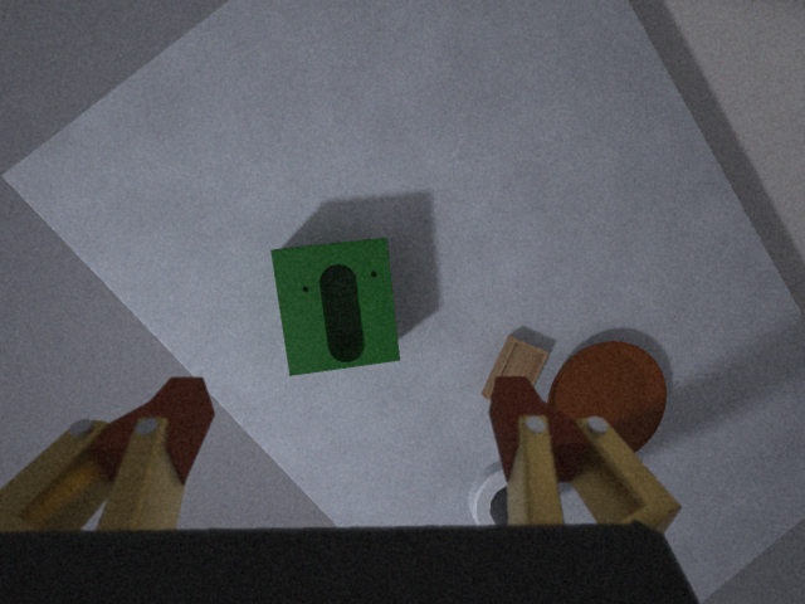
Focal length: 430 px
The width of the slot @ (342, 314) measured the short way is 3cm.
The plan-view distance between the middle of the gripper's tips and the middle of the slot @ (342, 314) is 2cm.
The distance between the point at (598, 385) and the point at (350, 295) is 30cm.
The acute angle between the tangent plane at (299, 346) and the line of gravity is 90°.
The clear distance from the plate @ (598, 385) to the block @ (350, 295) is 18cm.
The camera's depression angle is 78°.
